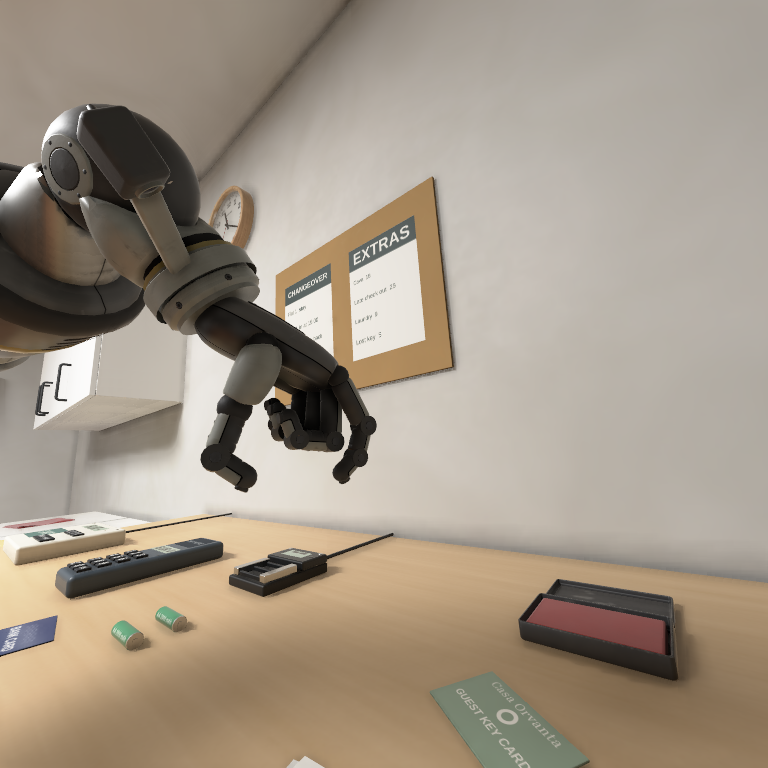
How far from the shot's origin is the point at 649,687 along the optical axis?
237 millimetres

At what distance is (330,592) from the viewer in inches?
17.33

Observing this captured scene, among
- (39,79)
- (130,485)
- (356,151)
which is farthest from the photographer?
(130,485)

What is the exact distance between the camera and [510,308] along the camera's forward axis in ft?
2.028

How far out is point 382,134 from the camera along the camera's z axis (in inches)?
35.07

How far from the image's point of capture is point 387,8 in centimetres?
94.0

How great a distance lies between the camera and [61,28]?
1.081m

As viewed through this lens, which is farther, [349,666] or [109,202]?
[349,666]

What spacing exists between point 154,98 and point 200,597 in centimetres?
173.3

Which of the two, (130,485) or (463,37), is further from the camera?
(130,485)

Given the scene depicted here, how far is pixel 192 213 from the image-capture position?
208 millimetres

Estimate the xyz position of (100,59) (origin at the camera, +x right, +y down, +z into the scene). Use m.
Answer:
(-0.970, -1.111, 1.169)

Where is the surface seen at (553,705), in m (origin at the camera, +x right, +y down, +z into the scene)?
(0.112, 0.213, 0.226)

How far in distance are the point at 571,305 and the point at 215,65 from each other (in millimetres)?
1494

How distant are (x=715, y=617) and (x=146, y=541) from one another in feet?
3.395

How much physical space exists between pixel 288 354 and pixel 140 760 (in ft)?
0.843

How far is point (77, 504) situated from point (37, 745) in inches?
120.18

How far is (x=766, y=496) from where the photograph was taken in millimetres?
398

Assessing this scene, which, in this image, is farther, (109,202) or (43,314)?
(43,314)

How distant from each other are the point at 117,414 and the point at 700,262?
7.141 feet

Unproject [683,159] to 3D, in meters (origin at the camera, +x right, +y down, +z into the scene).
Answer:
(0.426, -0.319, 0.486)

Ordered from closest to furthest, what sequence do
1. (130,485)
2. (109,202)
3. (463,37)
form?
(109,202) → (463,37) → (130,485)

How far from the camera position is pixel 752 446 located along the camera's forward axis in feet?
1.345
